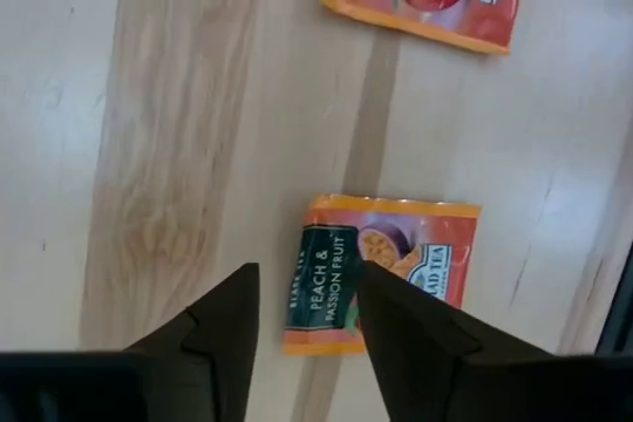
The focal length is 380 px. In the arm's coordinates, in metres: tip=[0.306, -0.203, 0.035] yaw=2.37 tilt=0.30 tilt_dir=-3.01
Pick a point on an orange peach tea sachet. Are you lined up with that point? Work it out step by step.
Orange peach tea sachet: pixel (408, 235)
Spot straight below the gripper: (282, 252)
Gap right in the image ≈ 0.050 m
Gap up in the image ≈ 0.006 m
Image right, in the arm's axes = (cos(yaw), sin(yaw)) = (cos(2.37), sin(2.37)) = (-0.717, 0.697)
Image up, in the arm's axes = (-sin(yaw), cos(yaw)) = (-0.697, -0.717)
Move = gap right × image right + gap up × image up = 0.050 × (-0.717, 0.697) + 0.006 × (-0.697, -0.717) = (-0.040, 0.031) m
New position = tip + move = (0.306, -0.203) + (-0.040, 0.031) = (0.266, -0.172) m
Distance to move = √((-0.040)² + 0.031²) = 0.051 m
Lined up (within 0.02 m)? 0.051 ≥ 0.02, so no
